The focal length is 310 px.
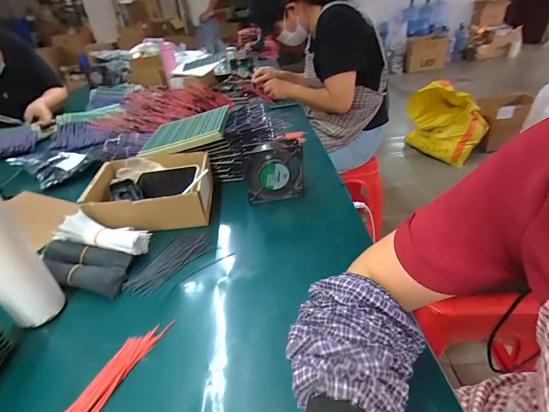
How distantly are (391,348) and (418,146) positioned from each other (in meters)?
2.403

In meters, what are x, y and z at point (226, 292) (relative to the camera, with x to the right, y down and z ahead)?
(-0.072, 0.130, 0.464)

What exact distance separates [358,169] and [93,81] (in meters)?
1.890

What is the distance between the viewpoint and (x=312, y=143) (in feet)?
2.940

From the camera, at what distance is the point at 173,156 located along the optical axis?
698 mm

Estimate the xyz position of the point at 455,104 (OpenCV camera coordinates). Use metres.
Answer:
(1.236, -0.698, 2.130)

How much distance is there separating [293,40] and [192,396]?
1.214 meters

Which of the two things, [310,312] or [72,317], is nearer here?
[310,312]

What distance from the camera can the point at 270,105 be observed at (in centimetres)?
121.9

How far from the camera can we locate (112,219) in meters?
0.572

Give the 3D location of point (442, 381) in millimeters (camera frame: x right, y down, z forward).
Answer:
(172, 180, 318)

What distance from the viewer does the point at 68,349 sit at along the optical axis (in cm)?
46.7

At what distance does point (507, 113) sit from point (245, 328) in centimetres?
256.2

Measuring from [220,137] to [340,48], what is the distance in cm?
81.9

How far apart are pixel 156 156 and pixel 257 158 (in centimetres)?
24.5

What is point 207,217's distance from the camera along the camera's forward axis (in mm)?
603

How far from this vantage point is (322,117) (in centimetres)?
123.1

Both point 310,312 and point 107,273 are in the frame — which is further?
point 107,273

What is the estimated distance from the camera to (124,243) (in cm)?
52.6

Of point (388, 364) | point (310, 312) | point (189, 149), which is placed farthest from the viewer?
point (189, 149)

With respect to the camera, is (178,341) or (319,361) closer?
(319,361)

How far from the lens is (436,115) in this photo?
2143 millimetres

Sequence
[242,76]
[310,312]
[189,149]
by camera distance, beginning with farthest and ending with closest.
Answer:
[242,76] → [189,149] → [310,312]
